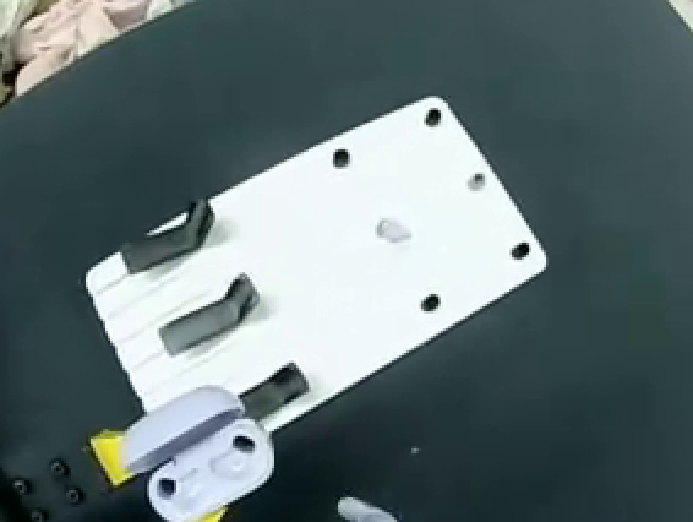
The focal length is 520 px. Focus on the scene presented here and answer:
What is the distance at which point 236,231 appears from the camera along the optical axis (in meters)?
0.352

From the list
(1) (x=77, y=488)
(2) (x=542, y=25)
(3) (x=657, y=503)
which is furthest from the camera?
(2) (x=542, y=25)

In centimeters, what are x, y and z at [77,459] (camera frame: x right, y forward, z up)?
(-10.3, 16.6, -7.1)

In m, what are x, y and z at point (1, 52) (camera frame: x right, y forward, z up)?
(-0.509, 0.603, 0.332)

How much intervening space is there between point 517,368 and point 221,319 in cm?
20.8

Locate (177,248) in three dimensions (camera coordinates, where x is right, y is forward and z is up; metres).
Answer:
(-0.110, 0.326, 0.010)

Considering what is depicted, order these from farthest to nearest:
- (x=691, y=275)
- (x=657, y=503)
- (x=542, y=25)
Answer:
(x=542, y=25), (x=691, y=275), (x=657, y=503)

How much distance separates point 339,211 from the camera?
1.184 feet

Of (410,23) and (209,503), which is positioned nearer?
(209,503)

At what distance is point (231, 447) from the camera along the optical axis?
6.66 inches

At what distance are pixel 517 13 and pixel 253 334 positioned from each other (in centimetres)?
38.2

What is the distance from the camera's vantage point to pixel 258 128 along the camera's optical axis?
0.383 m

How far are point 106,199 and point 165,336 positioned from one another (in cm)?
13.0

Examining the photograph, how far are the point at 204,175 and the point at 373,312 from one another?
0.160 metres

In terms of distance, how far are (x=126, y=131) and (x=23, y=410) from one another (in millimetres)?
226

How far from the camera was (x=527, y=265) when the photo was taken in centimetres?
36.3

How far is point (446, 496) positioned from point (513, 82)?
1.117ft

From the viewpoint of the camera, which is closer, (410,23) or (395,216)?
(395,216)

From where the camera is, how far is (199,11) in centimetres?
41.4

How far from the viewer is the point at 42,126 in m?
0.375

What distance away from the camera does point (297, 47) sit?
1.335ft

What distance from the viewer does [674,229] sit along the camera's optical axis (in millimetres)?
395

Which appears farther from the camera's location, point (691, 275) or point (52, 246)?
point (691, 275)
